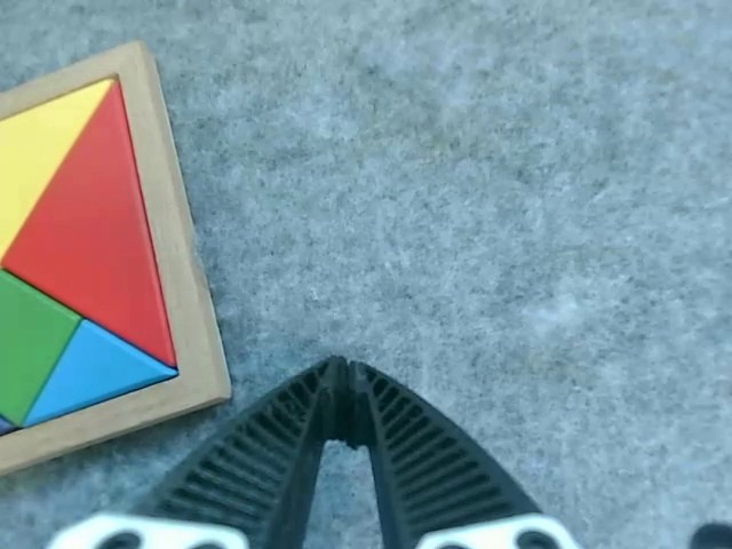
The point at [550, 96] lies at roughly 154 millimeters from the camera.
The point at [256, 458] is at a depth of 94 millimeters.
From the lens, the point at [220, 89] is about 171 millimeters away.
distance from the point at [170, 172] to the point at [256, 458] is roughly 101 millimeters
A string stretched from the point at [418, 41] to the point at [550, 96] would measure 45 millimeters.
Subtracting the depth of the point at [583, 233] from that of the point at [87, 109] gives 23 millimeters.
